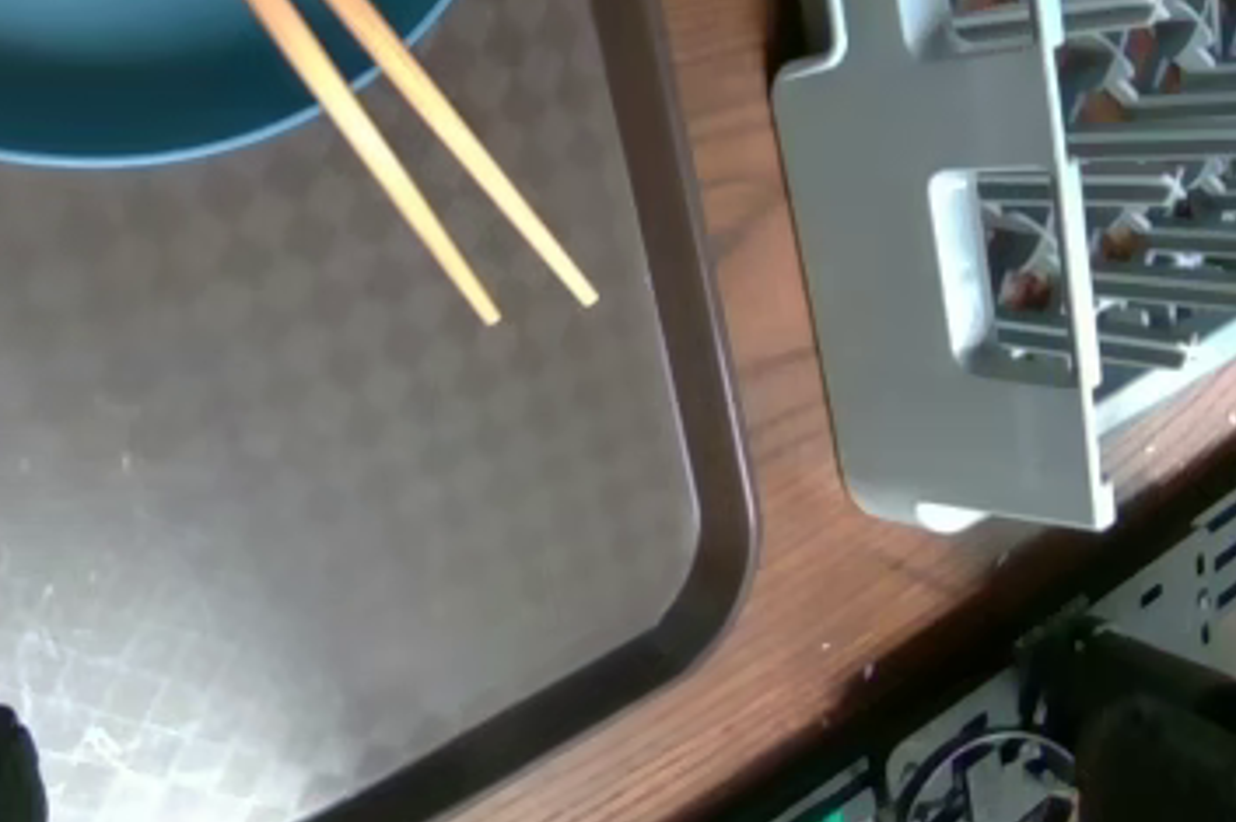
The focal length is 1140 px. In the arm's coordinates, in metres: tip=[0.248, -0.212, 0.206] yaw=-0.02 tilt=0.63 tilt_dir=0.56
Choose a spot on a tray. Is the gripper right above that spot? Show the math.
Tray: at (71, 445)
Where the gripper would land: (92, 398)
Gap right in the picture ≈ -0.005 m
Gap up in the picture ≈ -0.011 m
Picture right, in the arm's axes = (cos(yaw), sin(yaw)) = (cos(-0.02), sin(-0.02)) = (1.000, -0.020)
Picture up, in the arm's axes = (-sin(yaw), cos(yaw)) = (0.020, 1.000)
Move = gap right × picture right + gap up × picture up = -0.005 × (1.000, -0.020) + (-0.011) × (0.020, 1.000) = (-0.005, -0.011) m
Target = tip + move = (0.248, -0.212) + (-0.005, -0.011) = (0.243, -0.223) m
Length of the move = √((-0.005)² + (-0.011)²) = 0.012 m
Lined up (within 0.02 m)? 0.012 < 0.02, so yes
